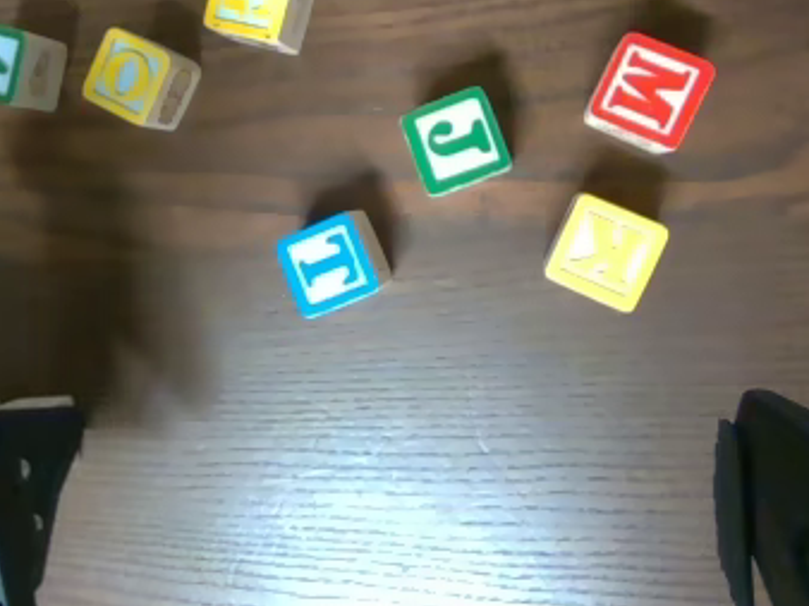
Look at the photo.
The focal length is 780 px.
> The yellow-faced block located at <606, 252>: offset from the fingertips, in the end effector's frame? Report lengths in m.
Right 0.095 meters, down 0.049 meters and forward 0.150 meters
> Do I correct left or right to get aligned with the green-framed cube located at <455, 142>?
Right
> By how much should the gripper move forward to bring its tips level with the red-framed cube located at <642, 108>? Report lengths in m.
0.165 meters
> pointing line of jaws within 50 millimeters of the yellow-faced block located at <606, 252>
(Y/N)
N
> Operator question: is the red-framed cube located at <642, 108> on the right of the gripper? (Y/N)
Y
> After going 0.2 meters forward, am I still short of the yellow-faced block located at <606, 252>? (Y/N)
N
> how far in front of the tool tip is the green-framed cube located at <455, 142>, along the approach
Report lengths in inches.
6.9 inches
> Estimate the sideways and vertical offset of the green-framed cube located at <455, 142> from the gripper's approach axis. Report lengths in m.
Right 0.049 meters and down 0.021 meters
